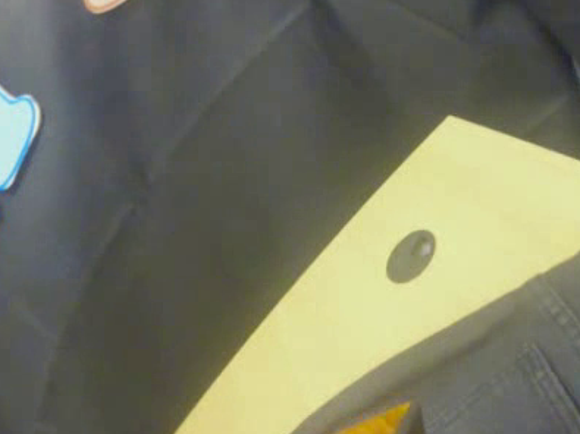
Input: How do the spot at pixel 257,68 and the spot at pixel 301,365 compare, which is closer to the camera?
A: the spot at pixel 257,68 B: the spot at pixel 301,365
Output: B
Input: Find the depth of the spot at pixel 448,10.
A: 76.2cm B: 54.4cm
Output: B
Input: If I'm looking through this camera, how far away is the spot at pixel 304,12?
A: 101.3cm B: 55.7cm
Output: B
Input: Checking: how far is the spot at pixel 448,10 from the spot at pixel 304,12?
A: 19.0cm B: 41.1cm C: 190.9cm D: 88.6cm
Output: A
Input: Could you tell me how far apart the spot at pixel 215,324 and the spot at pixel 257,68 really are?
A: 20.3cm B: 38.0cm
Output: B
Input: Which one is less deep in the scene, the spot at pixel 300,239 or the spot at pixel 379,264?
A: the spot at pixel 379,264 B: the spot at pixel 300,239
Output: A
